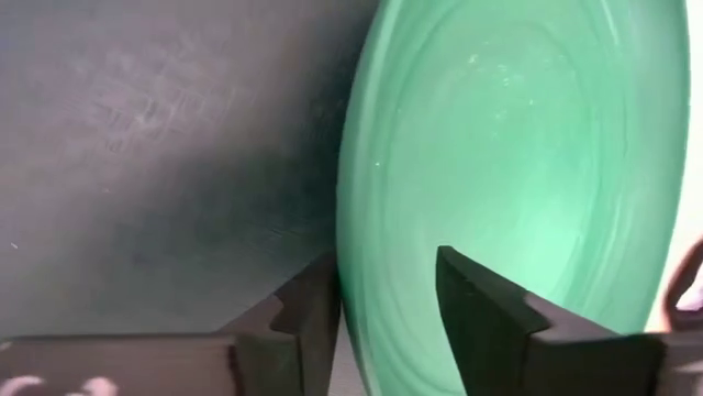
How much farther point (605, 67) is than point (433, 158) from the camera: four centimetres.
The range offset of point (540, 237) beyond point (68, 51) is seven centimetres.
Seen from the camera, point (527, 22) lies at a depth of fifteen centimetres.
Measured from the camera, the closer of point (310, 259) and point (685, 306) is point (310, 259).
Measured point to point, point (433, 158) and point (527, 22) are seven centimetres apart.
